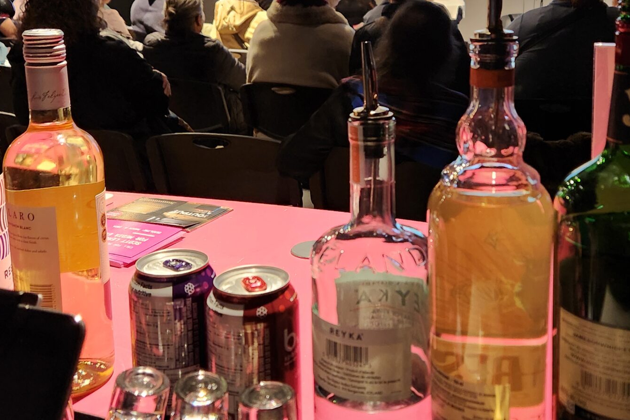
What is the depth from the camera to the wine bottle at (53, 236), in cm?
64.7
